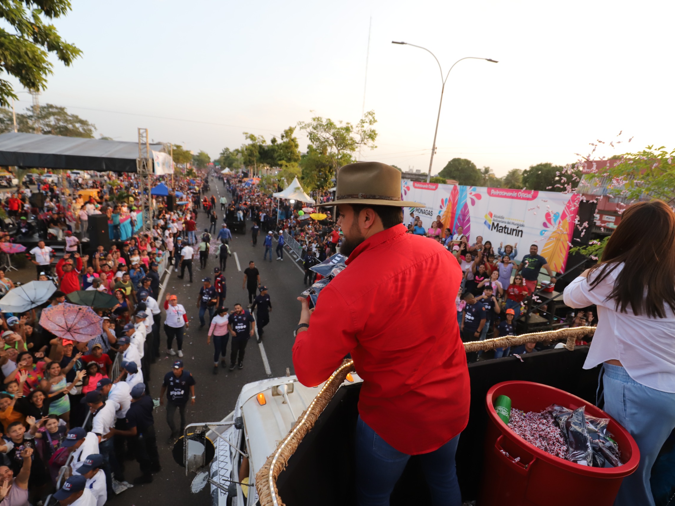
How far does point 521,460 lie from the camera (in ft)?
5.44

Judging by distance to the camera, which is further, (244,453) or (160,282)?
(160,282)

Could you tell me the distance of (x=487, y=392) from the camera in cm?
207

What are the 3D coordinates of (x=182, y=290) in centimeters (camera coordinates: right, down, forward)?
(-552, 134, 1299)

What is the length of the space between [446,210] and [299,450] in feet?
46.9

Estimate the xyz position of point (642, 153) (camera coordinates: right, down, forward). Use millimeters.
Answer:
(5734, -1866, 6403)

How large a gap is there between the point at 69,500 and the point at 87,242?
13.5 meters

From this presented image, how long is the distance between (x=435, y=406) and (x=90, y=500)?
437 cm

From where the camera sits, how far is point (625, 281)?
1610 mm

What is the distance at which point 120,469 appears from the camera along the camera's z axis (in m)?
5.31

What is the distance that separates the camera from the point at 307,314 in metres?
1.63

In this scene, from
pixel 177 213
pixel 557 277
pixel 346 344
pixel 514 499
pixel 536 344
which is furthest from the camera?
pixel 177 213

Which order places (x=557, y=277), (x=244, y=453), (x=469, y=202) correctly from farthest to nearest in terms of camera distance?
(x=469, y=202) > (x=557, y=277) > (x=244, y=453)

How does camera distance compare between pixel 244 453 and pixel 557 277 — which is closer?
pixel 244 453

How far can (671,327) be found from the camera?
5.27ft

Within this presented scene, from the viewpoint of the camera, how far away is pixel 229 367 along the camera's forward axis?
8256 mm

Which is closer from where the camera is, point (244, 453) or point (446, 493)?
point (446, 493)

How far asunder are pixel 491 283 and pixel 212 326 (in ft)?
22.7

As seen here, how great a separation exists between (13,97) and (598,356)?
929 cm

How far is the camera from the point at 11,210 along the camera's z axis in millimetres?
18076

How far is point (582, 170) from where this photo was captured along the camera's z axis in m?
7.69

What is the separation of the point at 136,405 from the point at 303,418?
4.94 metres

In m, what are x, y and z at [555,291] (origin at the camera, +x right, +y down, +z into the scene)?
(6.16, 1.07, 9.76)
